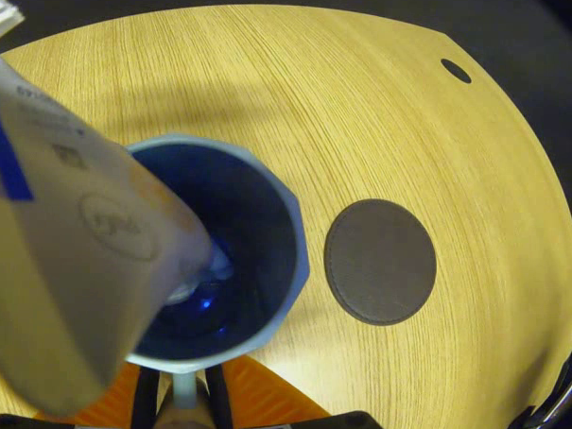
For my depth test, please say which of the spot at pixel (432, 158) and the spot at pixel (271, 134) is the farther object.
spot at pixel (432, 158)
Find the real distance, not the image one, between the spot at pixel (271, 134) and the spot at pixel (128, 47). Report lengths in inches.
8.4
Looking at this photo, is the spot at pixel (333, 273) or the spot at pixel (323, 24) farther from where the picture was taken?
spot at pixel (323, 24)
I need to know: is the spot at pixel (326, 377) over 4 inches from the camera?
Yep.
